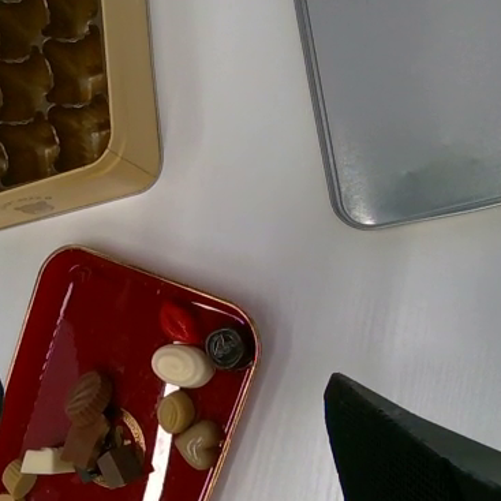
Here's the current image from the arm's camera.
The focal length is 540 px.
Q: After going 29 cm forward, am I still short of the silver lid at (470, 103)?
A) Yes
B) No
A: B
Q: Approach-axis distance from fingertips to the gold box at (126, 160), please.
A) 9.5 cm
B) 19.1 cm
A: B
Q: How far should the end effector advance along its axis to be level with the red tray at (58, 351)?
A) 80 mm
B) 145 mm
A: B
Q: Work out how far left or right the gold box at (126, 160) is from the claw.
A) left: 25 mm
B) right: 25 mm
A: A
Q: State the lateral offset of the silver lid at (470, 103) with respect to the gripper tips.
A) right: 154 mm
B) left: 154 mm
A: A
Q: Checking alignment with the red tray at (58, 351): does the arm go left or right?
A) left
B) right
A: A
